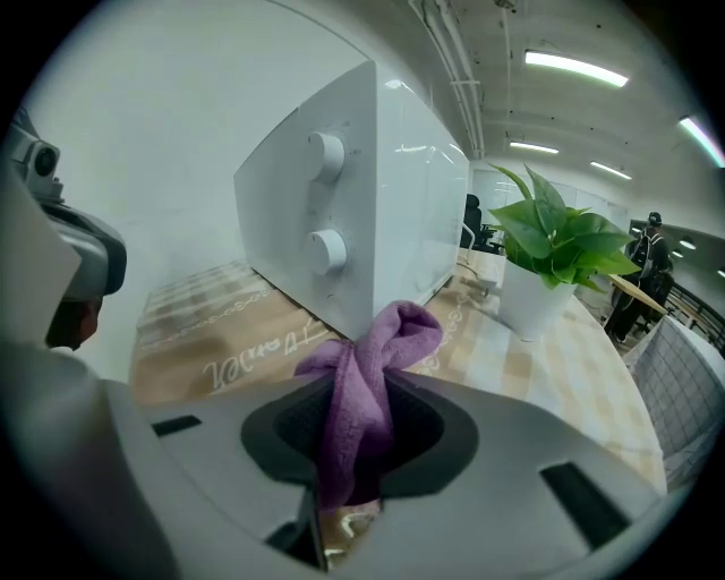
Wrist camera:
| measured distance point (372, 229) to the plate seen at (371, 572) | plate not visible |
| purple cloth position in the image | (368, 364) |
